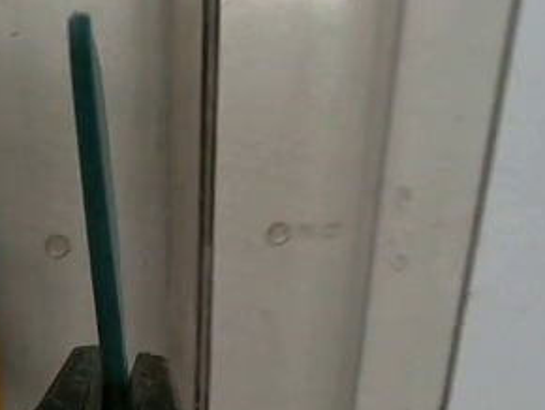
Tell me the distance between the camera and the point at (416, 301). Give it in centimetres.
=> about 29.4 centimetres
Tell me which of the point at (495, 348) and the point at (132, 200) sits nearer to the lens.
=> the point at (132, 200)
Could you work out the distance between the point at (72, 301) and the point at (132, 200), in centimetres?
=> about 4.3 centimetres
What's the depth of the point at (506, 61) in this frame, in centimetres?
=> about 27.4 centimetres
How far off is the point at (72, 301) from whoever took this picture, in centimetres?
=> about 25.3 centimetres
